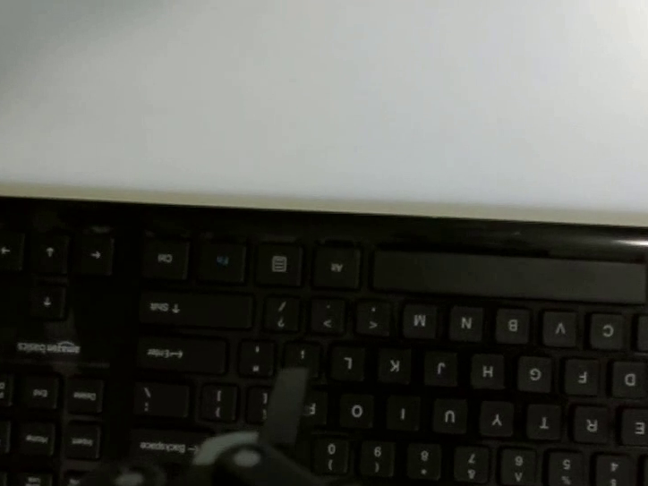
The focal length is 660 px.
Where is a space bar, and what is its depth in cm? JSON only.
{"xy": [455, 274], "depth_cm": 26.9}
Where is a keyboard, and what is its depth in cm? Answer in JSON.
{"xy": [33, 338], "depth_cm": 27.6}
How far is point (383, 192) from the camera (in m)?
0.287
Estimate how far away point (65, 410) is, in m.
0.275
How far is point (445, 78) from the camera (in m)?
0.284
